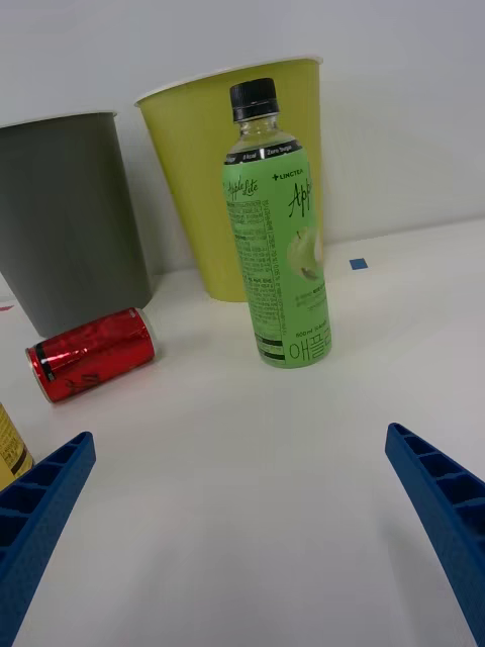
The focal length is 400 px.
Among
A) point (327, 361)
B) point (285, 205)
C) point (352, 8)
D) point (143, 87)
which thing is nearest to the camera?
point (285, 205)

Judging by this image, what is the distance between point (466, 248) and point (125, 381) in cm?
42.4

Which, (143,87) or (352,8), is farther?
(143,87)

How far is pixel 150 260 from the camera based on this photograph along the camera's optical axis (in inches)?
24.91

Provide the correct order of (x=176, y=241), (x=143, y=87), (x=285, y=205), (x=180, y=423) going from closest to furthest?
(x=285, y=205)
(x=180, y=423)
(x=143, y=87)
(x=176, y=241)

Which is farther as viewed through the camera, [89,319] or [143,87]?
[143,87]

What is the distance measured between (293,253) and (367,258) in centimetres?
27.1

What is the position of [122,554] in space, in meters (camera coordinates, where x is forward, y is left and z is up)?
(0.204, 0.062, -0.120)

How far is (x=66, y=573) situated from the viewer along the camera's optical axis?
20.1 cm

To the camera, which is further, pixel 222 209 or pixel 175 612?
pixel 222 209

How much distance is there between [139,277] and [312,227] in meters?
0.289

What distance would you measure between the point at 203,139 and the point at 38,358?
0.248m

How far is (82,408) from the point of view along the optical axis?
333 millimetres

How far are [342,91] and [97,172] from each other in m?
0.326

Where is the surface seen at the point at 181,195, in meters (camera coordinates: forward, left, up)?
(0.431, 0.065, 0.140)

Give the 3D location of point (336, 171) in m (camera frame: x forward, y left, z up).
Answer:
(0.553, -0.134, 0.215)

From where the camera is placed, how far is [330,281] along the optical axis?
0.471m

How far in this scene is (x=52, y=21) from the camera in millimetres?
480

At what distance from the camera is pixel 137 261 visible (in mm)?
502

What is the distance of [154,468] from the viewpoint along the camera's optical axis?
0.255 m

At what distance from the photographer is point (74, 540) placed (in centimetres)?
21.8

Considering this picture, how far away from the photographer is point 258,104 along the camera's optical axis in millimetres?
248

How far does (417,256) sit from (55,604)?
483mm
